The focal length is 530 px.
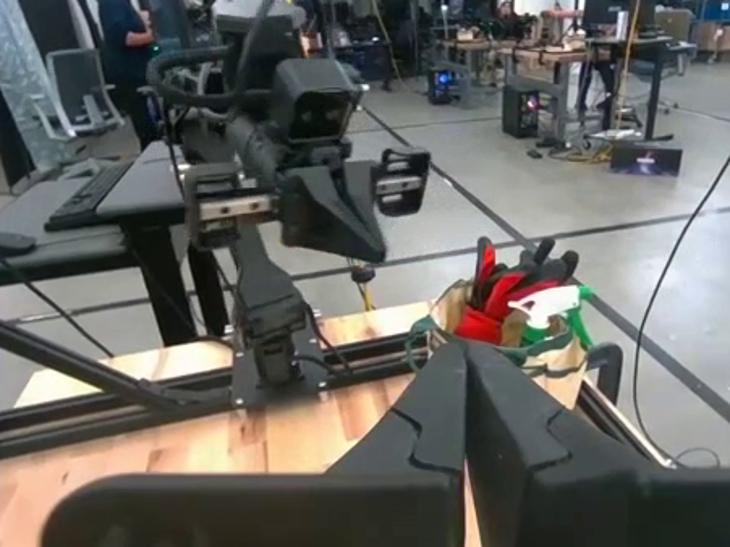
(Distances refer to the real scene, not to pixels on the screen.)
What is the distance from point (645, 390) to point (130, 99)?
13.637ft

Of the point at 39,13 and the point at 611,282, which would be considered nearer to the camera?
the point at 611,282

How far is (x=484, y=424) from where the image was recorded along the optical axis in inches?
3.25

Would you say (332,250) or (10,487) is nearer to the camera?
(332,250)

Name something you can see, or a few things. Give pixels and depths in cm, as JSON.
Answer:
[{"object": "red-and-black glove", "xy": [523, 288], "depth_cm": 59.5}, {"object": "green spray bottle", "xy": [564, 308], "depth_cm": 57.0}, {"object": "person", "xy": [118, 29], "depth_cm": 403.4}]

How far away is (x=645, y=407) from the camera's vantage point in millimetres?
1802

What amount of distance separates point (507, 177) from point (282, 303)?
3.83 metres

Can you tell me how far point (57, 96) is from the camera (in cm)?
431.0

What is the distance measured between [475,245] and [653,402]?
4.905 feet

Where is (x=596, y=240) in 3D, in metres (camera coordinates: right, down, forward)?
(1.383, -0.198, 3.009)

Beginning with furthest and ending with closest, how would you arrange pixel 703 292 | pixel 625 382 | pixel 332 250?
pixel 703 292, pixel 625 382, pixel 332 250

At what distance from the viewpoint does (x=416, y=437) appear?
0.06 m

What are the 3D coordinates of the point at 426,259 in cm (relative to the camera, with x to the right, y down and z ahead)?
(35.9, -7.8, 299.2)

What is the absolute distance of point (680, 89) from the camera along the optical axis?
619.9 centimetres

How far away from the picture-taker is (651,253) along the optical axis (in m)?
2.80

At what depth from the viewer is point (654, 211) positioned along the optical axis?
10.883 feet

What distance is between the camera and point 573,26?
16.087ft

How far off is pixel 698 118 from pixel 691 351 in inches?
174.52
